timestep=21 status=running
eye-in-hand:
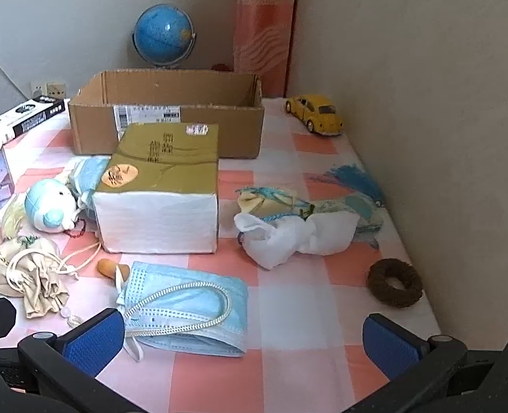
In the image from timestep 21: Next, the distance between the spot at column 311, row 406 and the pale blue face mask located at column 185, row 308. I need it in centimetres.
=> roughly 9.5 cm
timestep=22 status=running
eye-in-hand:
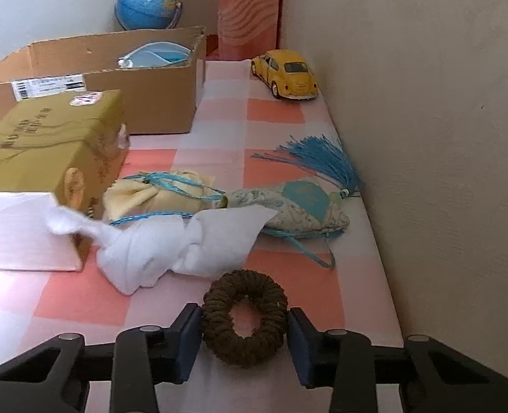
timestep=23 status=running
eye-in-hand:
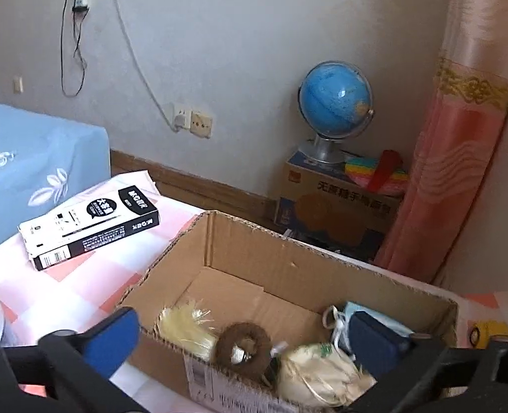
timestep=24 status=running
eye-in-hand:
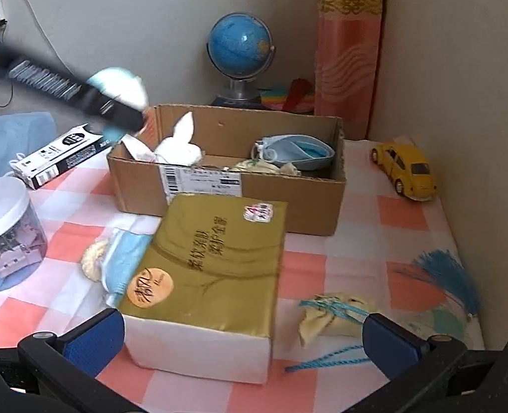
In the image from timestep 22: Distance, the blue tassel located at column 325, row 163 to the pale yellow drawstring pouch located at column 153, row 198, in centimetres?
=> roughly 13.5 cm
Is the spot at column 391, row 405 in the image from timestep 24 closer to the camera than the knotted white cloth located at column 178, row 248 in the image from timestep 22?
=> yep
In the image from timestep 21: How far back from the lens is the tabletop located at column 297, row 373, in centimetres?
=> roughly 21.1 cm
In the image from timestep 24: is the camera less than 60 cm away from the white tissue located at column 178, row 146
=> yep
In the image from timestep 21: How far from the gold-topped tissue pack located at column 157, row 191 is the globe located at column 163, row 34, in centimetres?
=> roughly 98.3 cm
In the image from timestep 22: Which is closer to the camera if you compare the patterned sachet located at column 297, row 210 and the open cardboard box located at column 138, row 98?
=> the patterned sachet
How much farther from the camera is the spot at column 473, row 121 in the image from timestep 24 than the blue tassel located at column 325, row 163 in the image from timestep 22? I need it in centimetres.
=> 4.5 cm
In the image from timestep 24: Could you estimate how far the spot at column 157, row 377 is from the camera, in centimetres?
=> roughly 22.7 cm
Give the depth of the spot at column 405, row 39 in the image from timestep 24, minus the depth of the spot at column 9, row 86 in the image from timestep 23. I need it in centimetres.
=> -105.5 cm
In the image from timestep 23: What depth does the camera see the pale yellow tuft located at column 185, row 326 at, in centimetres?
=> roughly 28.0 cm
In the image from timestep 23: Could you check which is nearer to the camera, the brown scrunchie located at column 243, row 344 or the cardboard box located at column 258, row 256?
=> the brown scrunchie
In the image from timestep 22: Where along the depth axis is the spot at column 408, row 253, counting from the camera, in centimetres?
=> roughly 18.8 cm
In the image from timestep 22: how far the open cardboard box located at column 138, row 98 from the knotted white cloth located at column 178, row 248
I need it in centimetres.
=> roughly 17.5 cm
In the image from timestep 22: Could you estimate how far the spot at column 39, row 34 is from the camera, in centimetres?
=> roughly 111.6 cm
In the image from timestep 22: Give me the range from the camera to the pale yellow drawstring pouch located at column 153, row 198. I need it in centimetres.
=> roughly 21.2 cm
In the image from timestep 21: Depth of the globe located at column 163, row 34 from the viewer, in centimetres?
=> roughly 105.9 cm
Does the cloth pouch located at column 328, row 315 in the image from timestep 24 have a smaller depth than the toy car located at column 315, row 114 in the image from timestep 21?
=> yep
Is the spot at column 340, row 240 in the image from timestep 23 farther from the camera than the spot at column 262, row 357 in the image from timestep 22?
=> yep
